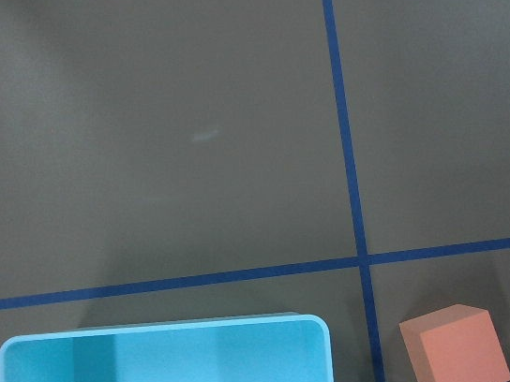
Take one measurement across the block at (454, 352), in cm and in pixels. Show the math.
Physical size ≈ 8.1 cm
Edges: (412, 366), (498, 338)
Size in pixels = sqrt((498 - 412)^2 + (366 - 338)^2) = 90 px
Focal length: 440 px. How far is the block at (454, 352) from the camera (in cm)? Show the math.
Depth = focal length * physical size / size in pixels = 440 * 8.1 / 90 = 39.6 cm
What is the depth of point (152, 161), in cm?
43.3
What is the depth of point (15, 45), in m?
0.442
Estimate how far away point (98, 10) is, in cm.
44.7
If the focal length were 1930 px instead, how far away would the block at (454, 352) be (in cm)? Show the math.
Depth = focal length * physical size / size in pixels = 1930 * 8.1 / 90 = 173.7 cm
